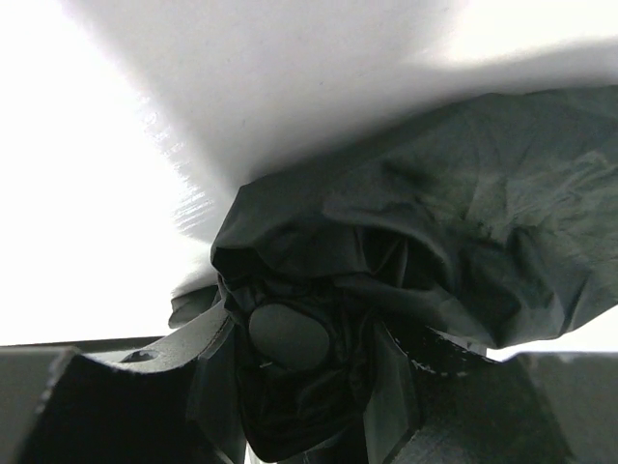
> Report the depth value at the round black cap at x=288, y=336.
Somewhere near 3.8 in.
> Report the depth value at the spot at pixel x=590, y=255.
Somewhere near 4.8 in.
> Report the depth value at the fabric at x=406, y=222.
Somewhere near 3.9 in.
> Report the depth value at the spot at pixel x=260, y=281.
Somewhere near 3.8 in.
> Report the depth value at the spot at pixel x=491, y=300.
Somewhere near 4.5 in.
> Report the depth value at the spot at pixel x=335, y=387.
Somewhere near 4.1 in.
